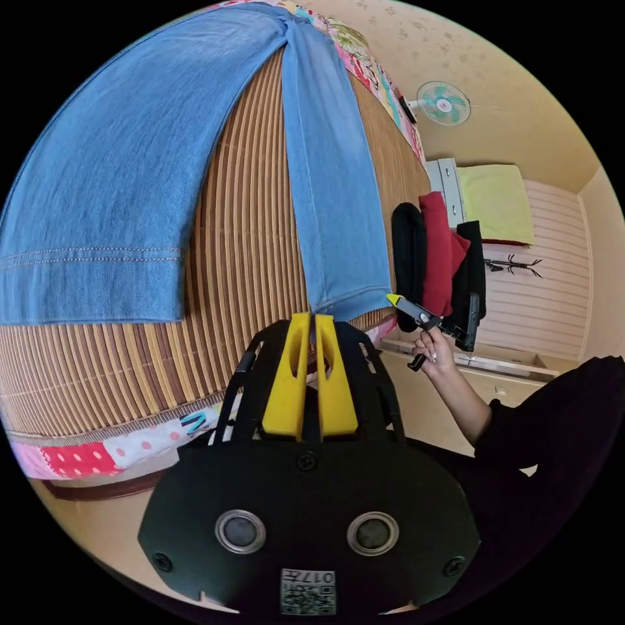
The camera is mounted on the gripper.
What's the distance from my viewpoint to the spot at pixel x=366, y=176 in cm?
Answer: 26.6
Find the depth of the spot at pixel x=297, y=249. I need it in cm.
Answer: 18.8
From the camera's point of view, how much farther is the spot at pixel x=325, y=194 than the spot at pixel x=260, y=446 in cm?
Answer: 15.5
Depth-wise, which is further back, the spot at pixel x=242, y=169 or the spot at pixel x=416, y=191?
Answer: spot at pixel x=416, y=191
